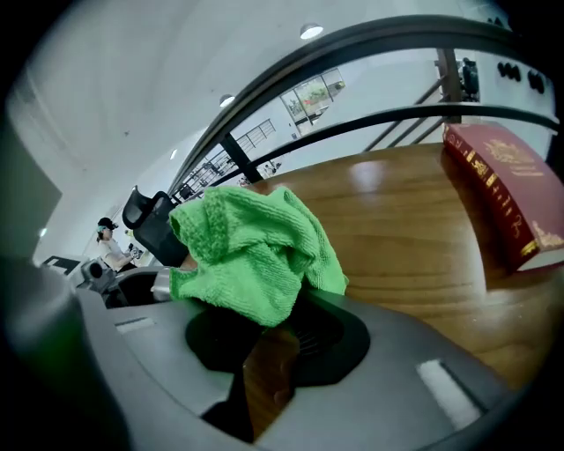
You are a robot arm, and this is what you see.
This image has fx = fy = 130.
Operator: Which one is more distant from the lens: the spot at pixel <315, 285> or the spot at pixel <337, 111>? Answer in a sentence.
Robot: The spot at pixel <337, 111> is the more distant one.
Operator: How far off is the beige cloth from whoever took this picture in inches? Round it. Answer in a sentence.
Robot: I don't see the beige cloth anywhere in the frame.
